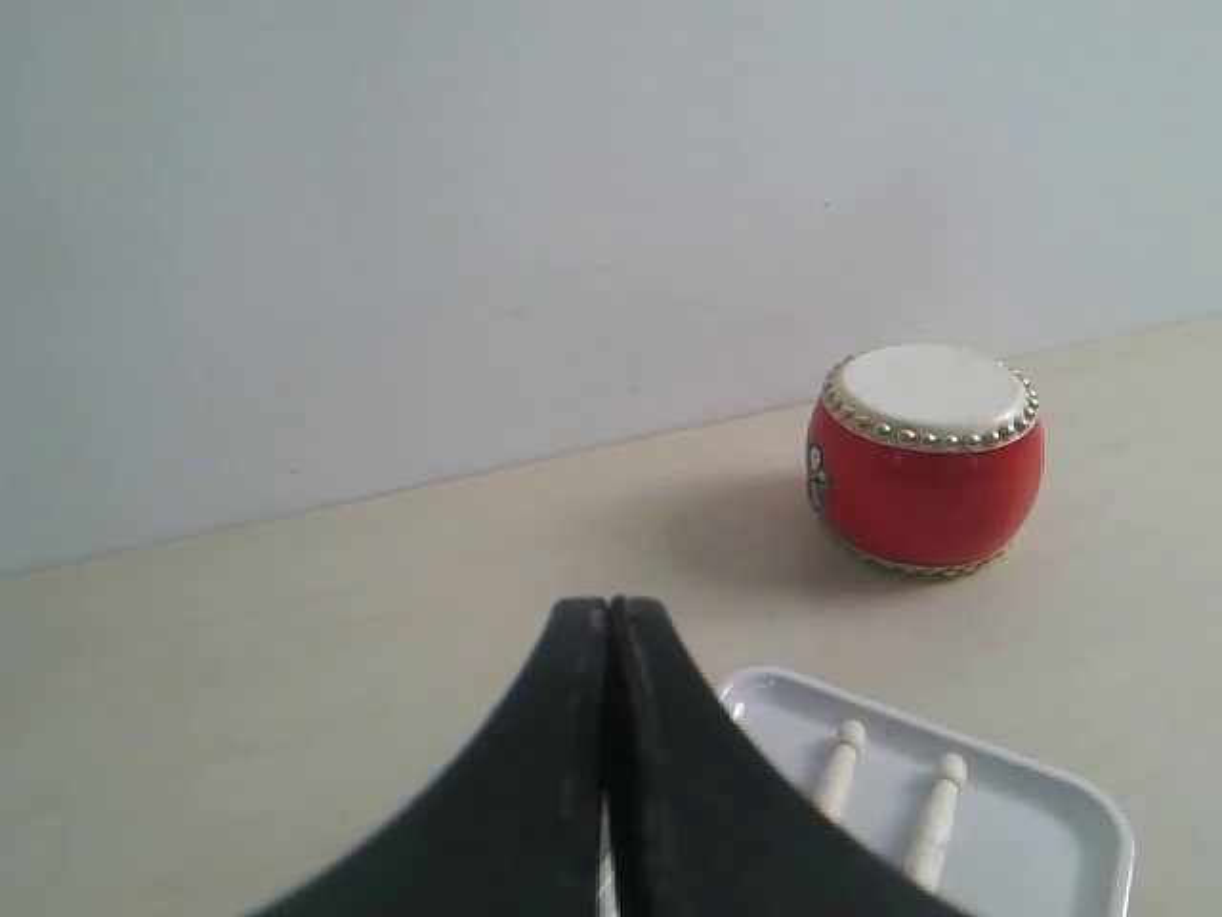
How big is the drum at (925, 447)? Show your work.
Actual span ~ 14.5 cm
Endpoints: (910, 569), (938, 346)
Span in pixels = sqrt((938 - 910)**2 + (569 - 346)**2) = 225 px
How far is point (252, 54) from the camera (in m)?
0.527
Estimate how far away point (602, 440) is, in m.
0.735
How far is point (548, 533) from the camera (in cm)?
64.1
